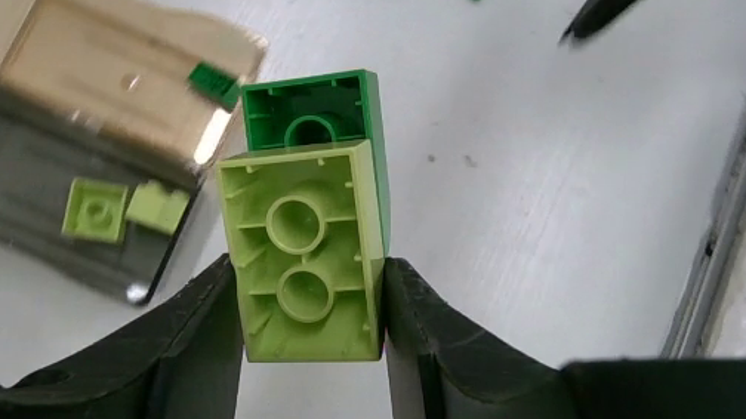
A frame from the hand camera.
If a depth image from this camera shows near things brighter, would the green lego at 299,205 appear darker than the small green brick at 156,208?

no

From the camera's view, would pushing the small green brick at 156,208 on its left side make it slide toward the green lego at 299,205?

yes

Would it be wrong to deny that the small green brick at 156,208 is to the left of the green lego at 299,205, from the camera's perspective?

yes

